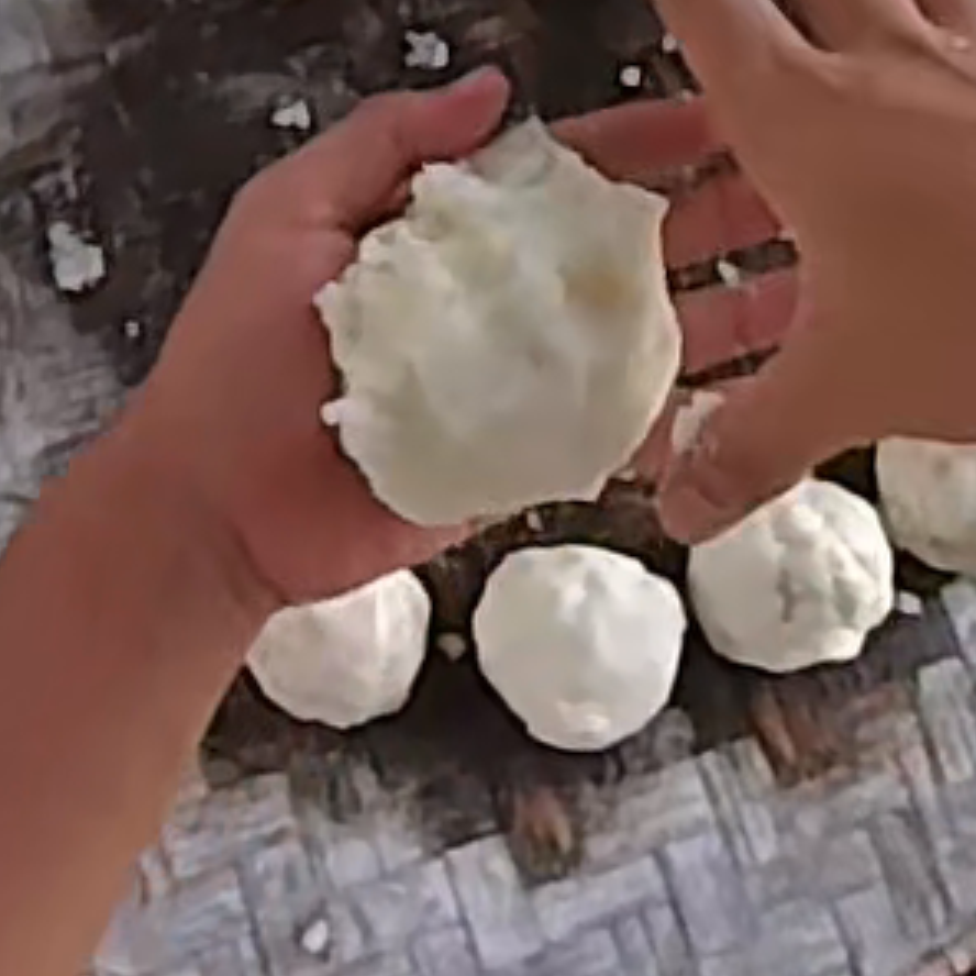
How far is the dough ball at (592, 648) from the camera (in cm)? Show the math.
Edge pixels: (471, 640), (684, 640)
Physical size ~ 8.6 cm
Apparent size = 684 - 471 = 213 px
Focal length ~ 1890 px
Depth = focal length * physical size / apparent size = 1890 * 8.6 / 213 = 76.3 cm
